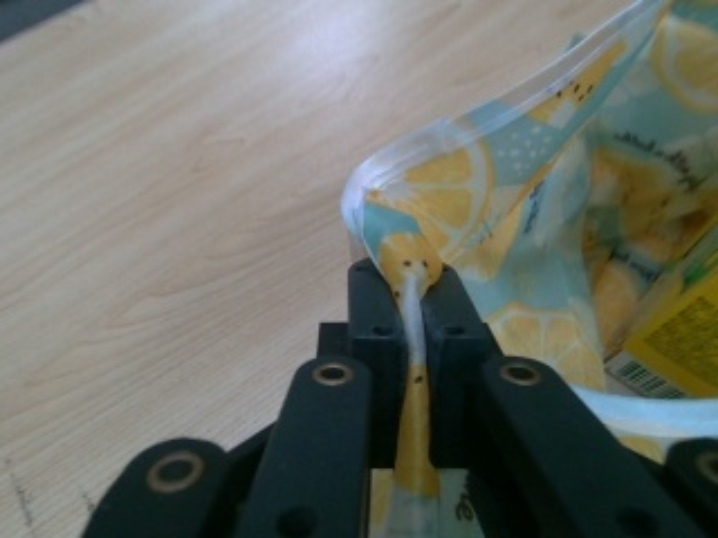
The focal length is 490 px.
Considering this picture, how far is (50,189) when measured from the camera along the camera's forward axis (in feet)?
0.849

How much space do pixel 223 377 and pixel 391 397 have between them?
0.466 feet

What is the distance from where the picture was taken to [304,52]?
11.80 inches

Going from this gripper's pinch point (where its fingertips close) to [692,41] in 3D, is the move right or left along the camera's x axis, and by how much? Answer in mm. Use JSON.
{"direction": "right", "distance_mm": 97}

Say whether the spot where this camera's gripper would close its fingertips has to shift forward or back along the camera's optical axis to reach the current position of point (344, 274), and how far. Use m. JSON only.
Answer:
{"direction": "forward", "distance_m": 0.112}

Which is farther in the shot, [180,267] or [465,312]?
[180,267]

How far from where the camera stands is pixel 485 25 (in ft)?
0.994

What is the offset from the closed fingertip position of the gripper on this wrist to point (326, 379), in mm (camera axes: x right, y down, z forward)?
(-12, 9, -42)

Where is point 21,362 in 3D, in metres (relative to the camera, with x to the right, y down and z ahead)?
(-0.151, 0.042, 0.213)

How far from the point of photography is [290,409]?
0.064 m

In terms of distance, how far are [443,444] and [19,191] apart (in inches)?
10.89

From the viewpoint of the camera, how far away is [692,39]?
15.3 centimetres

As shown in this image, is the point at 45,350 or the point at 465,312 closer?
the point at 465,312

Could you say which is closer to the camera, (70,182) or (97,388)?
(97,388)

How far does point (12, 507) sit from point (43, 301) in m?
0.090

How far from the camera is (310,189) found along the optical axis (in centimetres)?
25.0

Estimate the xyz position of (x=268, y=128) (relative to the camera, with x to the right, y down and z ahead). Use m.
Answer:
(-0.051, -0.078, 0.271)

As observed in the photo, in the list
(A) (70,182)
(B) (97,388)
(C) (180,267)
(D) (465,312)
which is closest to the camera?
(D) (465,312)

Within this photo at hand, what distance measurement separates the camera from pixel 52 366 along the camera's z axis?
0.692 feet

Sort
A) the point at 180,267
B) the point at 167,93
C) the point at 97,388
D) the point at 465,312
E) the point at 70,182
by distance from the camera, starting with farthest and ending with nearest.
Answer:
the point at 167,93, the point at 70,182, the point at 180,267, the point at 97,388, the point at 465,312

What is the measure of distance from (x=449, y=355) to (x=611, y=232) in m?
0.162

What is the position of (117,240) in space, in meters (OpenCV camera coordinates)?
(-0.121, -0.014, 0.241)

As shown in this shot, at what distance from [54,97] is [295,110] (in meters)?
0.152

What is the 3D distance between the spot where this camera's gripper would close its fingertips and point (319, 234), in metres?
0.128

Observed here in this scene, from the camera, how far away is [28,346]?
0.216 metres

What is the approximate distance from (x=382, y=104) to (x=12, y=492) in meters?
0.251

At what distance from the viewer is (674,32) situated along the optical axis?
150mm
